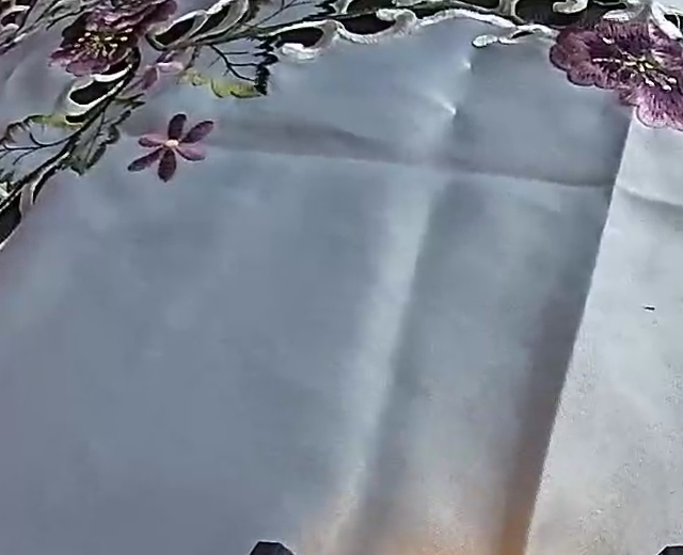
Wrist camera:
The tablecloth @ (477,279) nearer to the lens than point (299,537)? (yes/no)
no
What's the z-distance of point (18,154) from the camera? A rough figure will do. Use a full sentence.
Point (18,154) appears at a camera distance of 0.24 metres.
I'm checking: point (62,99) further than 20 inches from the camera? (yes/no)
no
